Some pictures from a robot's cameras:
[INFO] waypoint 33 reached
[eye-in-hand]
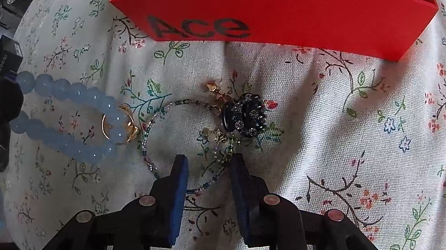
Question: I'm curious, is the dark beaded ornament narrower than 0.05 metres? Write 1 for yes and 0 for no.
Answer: 1

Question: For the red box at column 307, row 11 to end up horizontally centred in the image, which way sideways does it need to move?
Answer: left

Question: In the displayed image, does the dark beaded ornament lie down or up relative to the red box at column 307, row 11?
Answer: down

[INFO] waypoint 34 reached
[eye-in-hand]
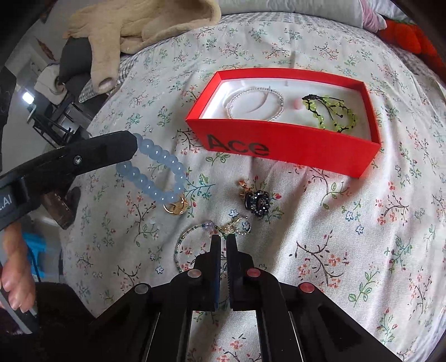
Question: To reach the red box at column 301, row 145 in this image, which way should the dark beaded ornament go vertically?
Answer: up

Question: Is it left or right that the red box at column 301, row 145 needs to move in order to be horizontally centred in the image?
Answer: left

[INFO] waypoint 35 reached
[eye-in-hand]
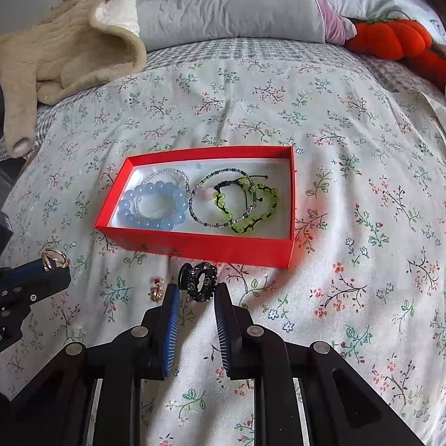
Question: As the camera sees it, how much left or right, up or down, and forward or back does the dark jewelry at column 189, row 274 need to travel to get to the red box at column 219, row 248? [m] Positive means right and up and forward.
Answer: (0.021, 0.013, 0.041)

